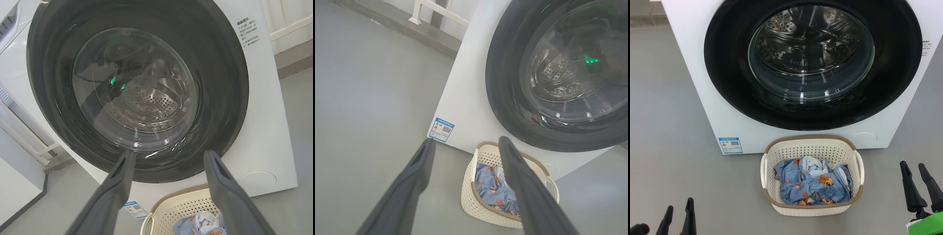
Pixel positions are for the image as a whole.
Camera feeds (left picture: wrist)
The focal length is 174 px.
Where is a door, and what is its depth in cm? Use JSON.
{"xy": [220, 88], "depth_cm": 33.2}
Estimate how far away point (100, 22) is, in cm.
29.3
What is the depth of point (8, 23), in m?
0.33
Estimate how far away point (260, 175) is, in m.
0.47
